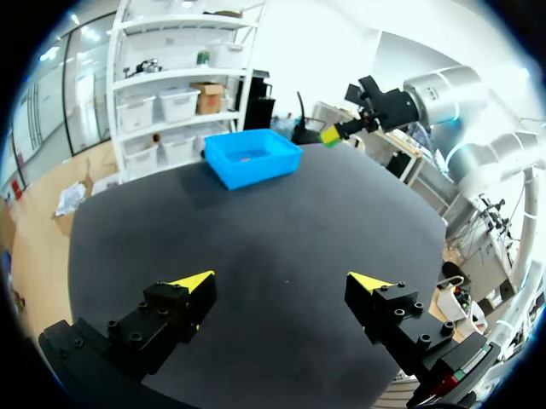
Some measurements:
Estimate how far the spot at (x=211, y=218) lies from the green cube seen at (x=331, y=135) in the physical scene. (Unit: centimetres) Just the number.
27.3
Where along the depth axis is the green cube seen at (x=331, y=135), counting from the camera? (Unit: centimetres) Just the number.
28.5
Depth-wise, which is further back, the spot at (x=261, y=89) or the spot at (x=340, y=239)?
spot at (x=261, y=89)
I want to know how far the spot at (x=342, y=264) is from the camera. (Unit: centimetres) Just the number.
32.3
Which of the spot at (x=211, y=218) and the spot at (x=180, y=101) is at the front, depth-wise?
spot at (x=211, y=218)
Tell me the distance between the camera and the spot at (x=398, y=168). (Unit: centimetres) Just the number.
199.3
